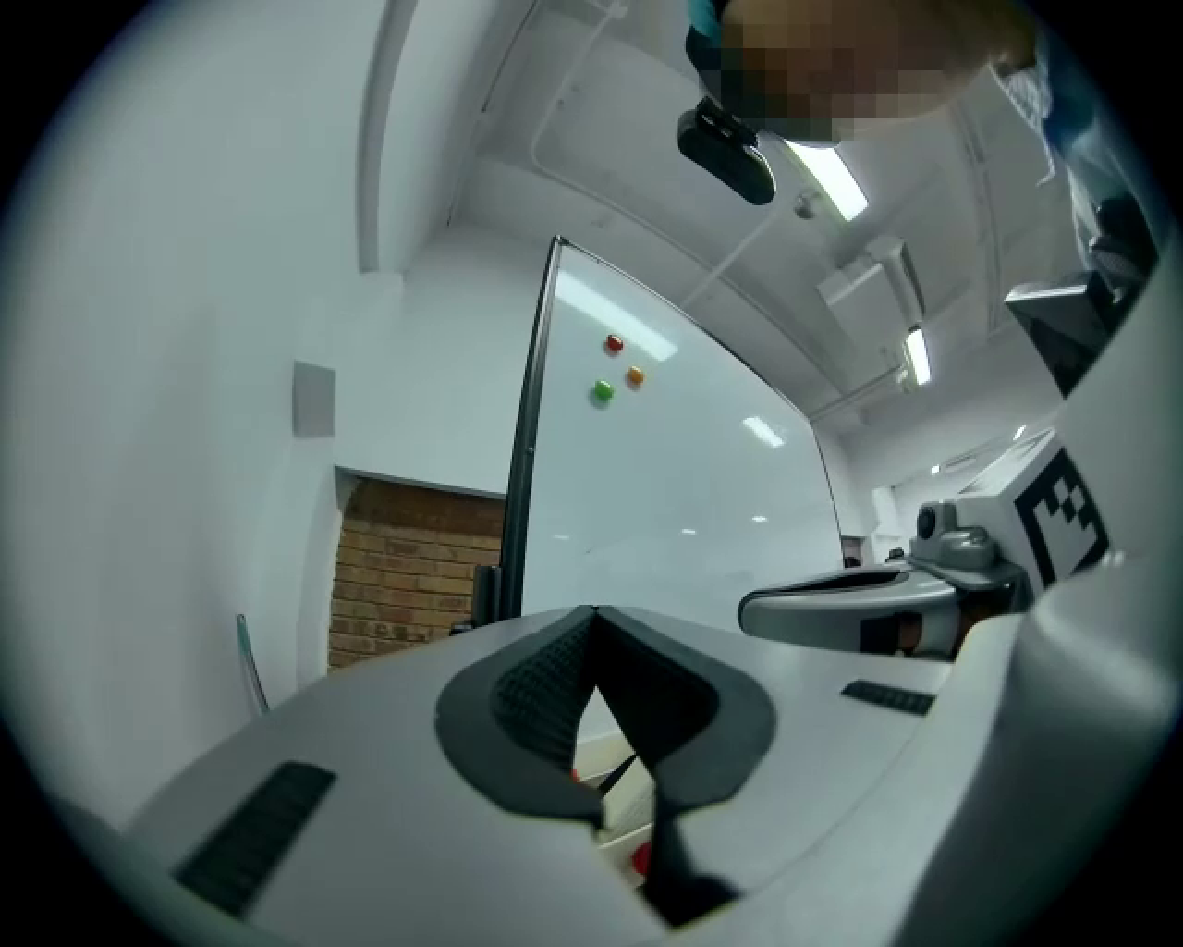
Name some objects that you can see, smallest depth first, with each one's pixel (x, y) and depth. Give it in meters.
- whiteboard: [670, 478]; 0.375 m
- ceiling light: [605, 311]; 0.423 m

